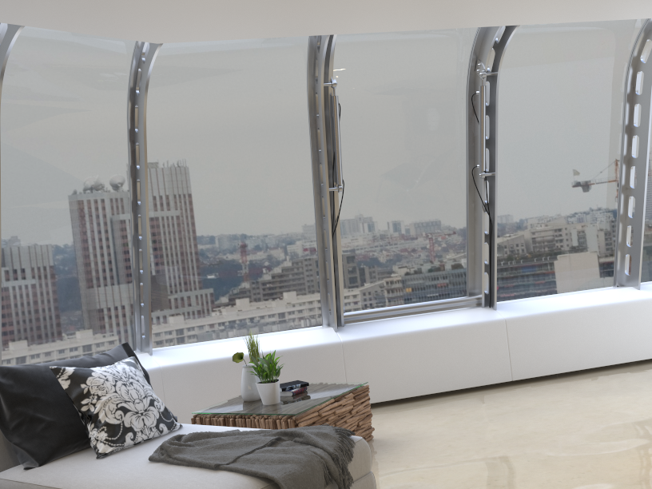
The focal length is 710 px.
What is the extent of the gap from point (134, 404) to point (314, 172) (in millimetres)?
2899

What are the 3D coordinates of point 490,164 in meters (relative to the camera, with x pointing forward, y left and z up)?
(6.38, -1.49, 0.72)

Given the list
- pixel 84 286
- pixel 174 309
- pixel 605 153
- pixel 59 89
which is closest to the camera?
pixel 59 89

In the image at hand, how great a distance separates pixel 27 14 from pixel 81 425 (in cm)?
230

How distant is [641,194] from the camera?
673cm

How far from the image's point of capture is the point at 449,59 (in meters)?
6.20

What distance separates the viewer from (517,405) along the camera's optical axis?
18.7 ft

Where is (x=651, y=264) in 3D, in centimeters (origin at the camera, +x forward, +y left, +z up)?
(725, -337, -20)

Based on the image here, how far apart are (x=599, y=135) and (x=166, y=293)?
4.33 meters

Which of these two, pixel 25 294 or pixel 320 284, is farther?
pixel 320 284

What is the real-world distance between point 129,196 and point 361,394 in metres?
2.57

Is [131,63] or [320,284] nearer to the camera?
[131,63]

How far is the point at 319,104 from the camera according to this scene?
19.5ft

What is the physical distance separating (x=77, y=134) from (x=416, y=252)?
3135mm

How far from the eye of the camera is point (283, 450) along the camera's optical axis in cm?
335

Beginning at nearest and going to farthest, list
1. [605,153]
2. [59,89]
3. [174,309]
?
[59,89], [174,309], [605,153]

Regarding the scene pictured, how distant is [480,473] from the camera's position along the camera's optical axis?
13.6 feet

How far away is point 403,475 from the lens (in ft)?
14.0

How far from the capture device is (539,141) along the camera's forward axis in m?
6.66

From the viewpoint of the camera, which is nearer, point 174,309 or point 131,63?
point 131,63

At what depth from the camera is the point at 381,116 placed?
6297 millimetres

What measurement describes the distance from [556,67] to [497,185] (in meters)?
1.24

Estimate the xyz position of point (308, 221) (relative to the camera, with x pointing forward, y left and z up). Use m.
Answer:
(6.40, 0.15, 0.20)
